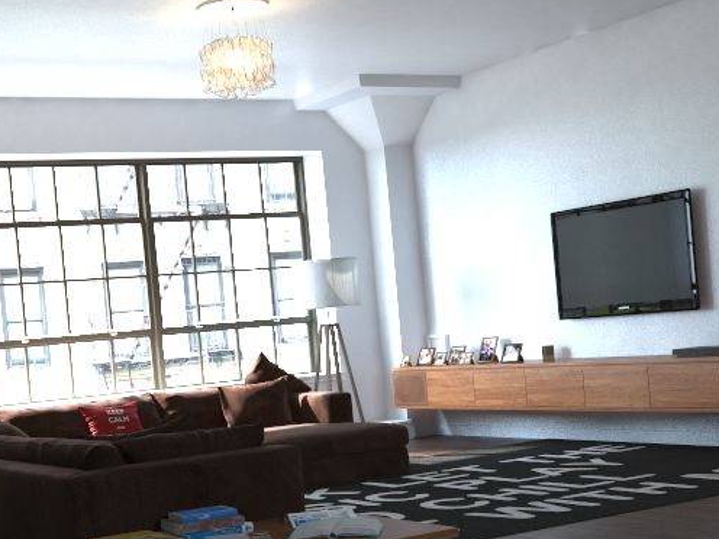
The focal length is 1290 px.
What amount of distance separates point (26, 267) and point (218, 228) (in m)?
1.78

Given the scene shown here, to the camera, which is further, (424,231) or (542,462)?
(424,231)

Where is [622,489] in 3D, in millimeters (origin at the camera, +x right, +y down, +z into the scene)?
(1426, 1202, 7152)

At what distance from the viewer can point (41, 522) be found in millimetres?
4974

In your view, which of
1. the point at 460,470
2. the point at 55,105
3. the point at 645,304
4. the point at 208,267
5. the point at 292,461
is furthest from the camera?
the point at 208,267

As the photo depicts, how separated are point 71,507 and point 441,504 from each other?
280 cm

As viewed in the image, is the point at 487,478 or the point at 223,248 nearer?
the point at 487,478

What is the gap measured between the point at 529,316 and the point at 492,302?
18.0 inches

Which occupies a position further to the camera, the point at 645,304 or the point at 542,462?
the point at 645,304

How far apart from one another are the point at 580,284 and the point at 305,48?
2.68 meters

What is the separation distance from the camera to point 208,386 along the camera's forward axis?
10.5 metres

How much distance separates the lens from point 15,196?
396 inches

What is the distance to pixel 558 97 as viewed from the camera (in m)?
10.00

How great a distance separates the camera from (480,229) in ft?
35.4

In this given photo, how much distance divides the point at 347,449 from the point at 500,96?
355cm

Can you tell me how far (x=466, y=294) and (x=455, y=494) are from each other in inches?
147

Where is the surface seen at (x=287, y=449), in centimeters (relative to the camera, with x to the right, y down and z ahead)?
(-30, 75, 529)

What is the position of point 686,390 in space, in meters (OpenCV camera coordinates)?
(2.08, 0.79, 8.51)

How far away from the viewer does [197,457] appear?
511cm

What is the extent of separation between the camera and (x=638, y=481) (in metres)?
7.39

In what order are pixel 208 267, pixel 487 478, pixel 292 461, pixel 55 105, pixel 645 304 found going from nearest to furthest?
pixel 292 461, pixel 487 478, pixel 645 304, pixel 55 105, pixel 208 267

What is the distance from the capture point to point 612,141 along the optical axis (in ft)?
31.4

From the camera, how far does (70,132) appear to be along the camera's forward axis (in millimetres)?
9964
